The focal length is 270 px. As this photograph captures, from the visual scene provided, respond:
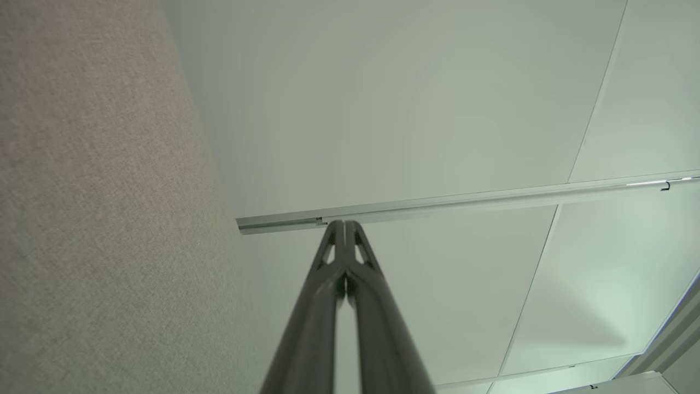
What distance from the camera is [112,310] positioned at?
0.18m

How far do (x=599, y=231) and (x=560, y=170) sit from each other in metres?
0.33

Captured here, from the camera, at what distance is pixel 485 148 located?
739 mm

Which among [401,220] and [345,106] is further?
[401,220]

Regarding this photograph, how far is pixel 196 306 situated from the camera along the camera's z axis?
0.934ft

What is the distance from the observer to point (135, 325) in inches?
7.83

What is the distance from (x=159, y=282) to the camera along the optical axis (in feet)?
0.77

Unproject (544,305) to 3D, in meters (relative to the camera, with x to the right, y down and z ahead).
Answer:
(0.754, 0.381, 1.027)

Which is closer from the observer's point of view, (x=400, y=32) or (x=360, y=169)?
(x=400, y=32)

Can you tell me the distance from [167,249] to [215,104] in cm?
48.4

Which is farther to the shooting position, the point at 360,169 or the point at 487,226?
the point at 487,226

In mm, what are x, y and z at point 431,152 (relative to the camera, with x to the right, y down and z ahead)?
(221, -153, 740)

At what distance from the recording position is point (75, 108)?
0.17m

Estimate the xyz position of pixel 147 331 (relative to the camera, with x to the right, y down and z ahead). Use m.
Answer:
(-0.165, 0.100, 0.210)

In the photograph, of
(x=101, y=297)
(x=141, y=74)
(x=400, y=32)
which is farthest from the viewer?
(x=400, y=32)

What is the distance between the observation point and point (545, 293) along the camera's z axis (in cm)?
100.2

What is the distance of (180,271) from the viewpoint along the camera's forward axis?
0.873 feet

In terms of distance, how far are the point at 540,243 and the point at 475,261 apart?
0.750 feet

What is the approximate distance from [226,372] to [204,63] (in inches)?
23.66

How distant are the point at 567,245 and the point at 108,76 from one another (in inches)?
48.16

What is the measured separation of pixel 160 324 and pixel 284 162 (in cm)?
53.2

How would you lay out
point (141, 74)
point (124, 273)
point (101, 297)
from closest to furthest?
point (101, 297), point (124, 273), point (141, 74)

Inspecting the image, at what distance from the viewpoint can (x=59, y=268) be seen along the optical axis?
0.485 feet
